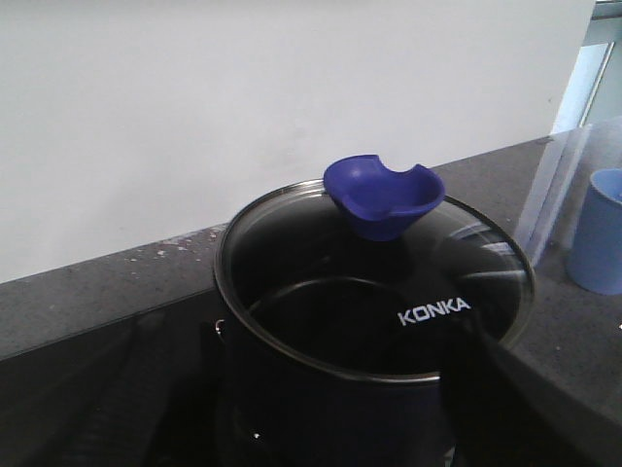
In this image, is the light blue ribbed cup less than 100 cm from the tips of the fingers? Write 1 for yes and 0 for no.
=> 1
